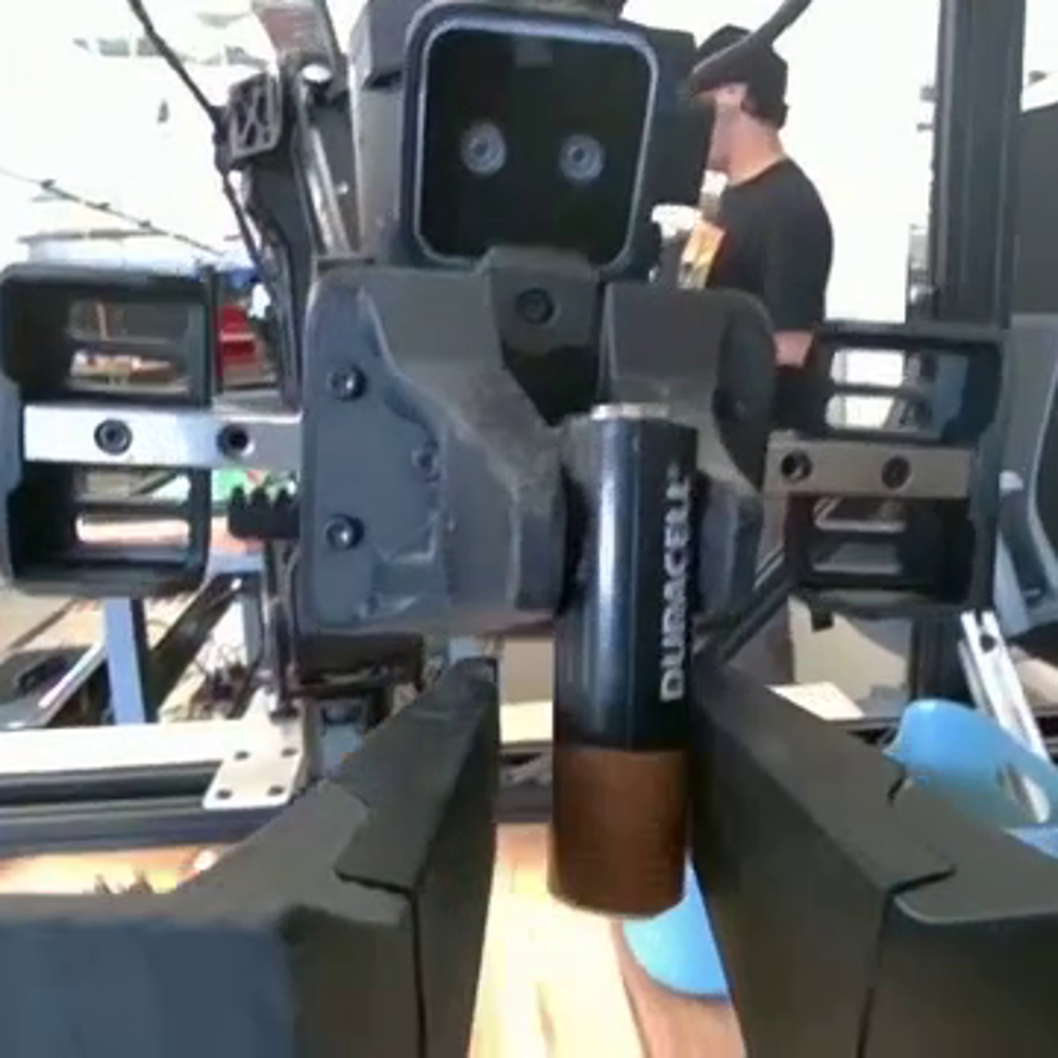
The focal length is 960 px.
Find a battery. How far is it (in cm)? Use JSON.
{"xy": [618, 633], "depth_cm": 9.5}
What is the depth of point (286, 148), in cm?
42.6
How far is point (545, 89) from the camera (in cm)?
17.3
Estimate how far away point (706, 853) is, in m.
0.09
